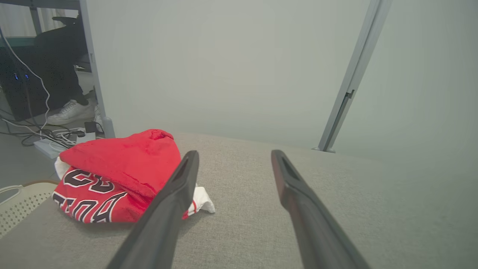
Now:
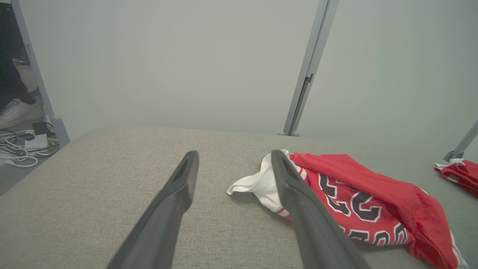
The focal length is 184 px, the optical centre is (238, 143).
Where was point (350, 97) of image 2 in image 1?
[394, 115]
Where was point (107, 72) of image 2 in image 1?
[155, 81]
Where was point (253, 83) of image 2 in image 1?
[291, 96]
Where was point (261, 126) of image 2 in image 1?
[295, 139]
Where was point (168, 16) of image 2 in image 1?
[215, 31]
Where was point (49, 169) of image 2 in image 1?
hidden
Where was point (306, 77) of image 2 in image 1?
[346, 93]
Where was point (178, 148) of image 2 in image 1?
[219, 155]
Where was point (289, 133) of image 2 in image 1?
[325, 149]
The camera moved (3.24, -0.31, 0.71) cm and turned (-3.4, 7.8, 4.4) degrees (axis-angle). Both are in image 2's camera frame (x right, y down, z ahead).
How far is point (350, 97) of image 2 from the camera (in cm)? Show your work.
Match in image 1: (394, 115)
Lens distortion: small
With the camera's turn undone = (394, 115) rotated by (3.4, -7.8, -4.4) degrees = (354, 97)
Disparity in x = 354 - 350 = 4 px, too small to triangulate
Depth ≈ 78.7 cm
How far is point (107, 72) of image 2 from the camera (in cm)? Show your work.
Match in image 1: (155, 81)
Lens distortion: small
With the camera's turn undone = (155, 81) rotated by (3.4, -7.8, -4.4) degrees = (115, 71)
Disparity in x = 115 - 107 = 8 px, too small to triangulate
Depth ≈ 65.7 cm
